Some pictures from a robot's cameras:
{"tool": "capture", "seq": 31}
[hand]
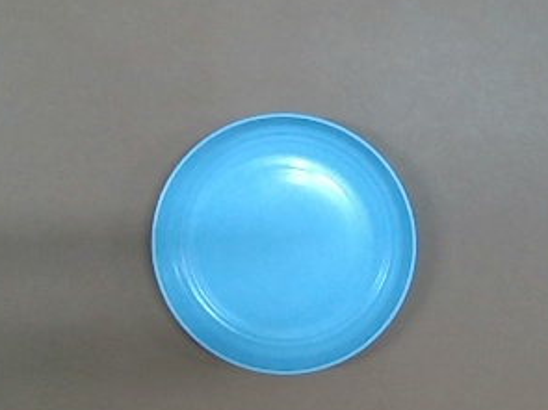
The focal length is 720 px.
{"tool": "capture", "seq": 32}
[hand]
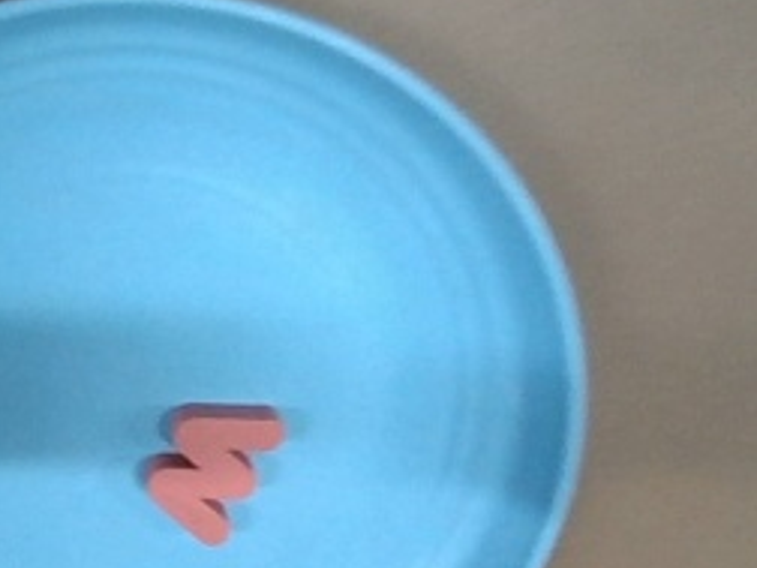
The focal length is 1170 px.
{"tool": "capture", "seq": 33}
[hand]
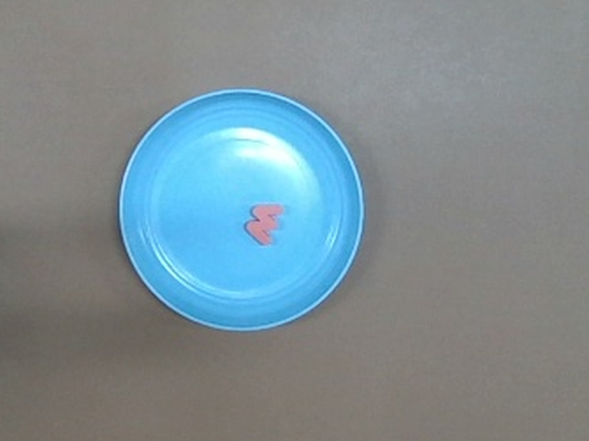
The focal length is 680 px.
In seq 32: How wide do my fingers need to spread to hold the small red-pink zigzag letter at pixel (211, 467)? 2.4 cm
